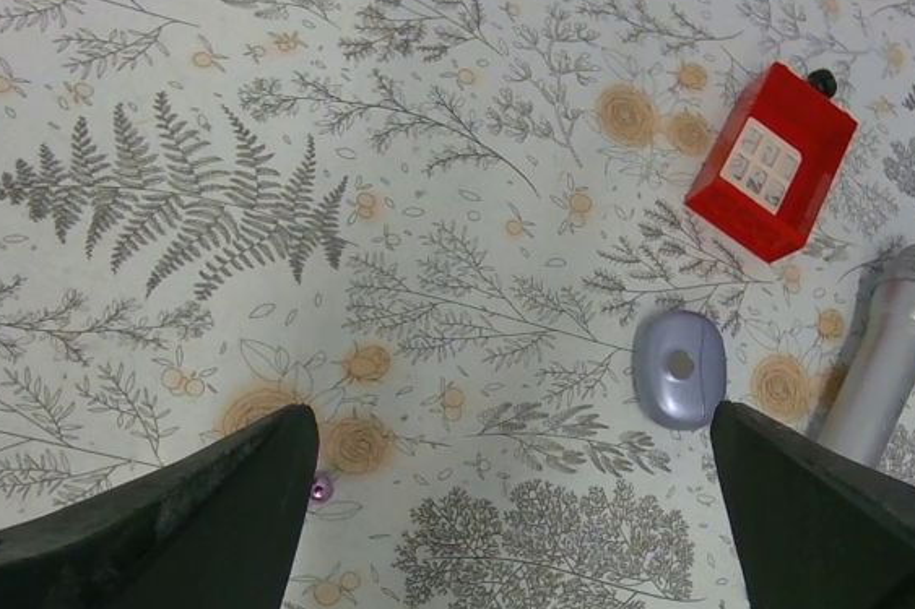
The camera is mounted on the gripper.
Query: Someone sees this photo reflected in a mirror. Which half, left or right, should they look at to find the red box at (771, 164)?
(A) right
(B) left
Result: (B) left
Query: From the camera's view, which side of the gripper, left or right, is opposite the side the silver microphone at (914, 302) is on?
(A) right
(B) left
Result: (B) left
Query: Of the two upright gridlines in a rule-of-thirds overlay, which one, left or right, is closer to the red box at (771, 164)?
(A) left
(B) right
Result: (B) right
